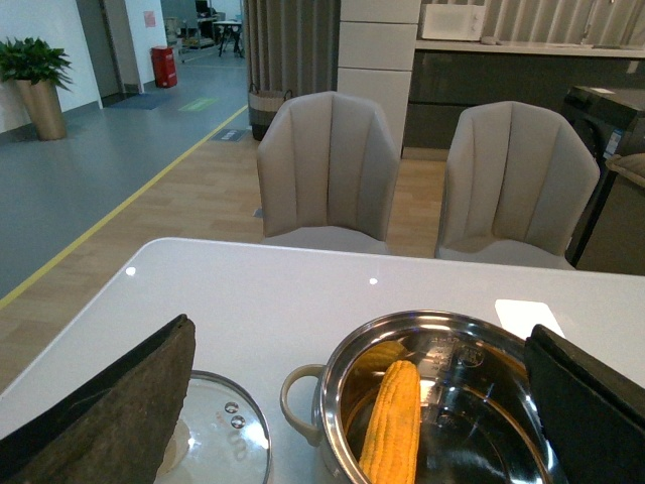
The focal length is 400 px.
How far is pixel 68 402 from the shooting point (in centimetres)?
6.8

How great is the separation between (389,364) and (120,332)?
42.3 cm

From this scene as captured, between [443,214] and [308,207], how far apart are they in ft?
1.572

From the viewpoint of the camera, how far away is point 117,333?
0.609m

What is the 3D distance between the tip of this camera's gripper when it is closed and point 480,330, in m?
0.358

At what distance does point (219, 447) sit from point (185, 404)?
0.076 metres

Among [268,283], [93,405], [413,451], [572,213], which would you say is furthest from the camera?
[572,213]

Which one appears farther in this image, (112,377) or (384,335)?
(384,335)

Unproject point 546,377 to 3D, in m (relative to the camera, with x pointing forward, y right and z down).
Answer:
(0.090, 0.051, 0.029)

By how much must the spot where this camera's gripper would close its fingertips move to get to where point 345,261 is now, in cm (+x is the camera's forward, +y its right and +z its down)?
(68.8, 3.7, 0.6)

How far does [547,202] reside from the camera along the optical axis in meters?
1.317

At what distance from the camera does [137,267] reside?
0.763 m

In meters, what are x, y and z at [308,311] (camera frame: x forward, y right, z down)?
(0.660, -0.021, 0.103)

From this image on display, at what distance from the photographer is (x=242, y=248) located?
32.57 inches

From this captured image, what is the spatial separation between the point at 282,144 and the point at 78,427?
1337 mm

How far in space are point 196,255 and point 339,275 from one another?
0.290 meters

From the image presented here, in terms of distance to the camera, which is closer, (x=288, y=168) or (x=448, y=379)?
(x=448, y=379)

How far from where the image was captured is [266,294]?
2.287ft

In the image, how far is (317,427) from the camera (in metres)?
0.348

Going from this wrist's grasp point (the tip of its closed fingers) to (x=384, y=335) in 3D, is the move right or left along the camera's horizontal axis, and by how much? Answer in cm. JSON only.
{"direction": "right", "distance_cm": 5.5}

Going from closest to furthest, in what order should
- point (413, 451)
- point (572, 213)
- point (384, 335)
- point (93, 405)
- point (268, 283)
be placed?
1. point (93, 405)
2. point (413, 451)
3. point (384, 335)
4. point (268, 283)
5. point (572, 213)

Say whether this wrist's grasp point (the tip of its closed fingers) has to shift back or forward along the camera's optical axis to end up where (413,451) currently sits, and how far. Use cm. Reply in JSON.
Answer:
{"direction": "forward", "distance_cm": 23.9}

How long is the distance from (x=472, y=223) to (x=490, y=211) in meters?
0.073

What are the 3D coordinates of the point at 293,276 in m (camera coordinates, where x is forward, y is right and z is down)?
(0.745, -0.051, 0.053)

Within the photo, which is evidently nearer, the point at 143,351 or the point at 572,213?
the point at 143,351

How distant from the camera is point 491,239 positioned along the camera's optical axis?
1452 mm

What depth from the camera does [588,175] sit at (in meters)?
1.201
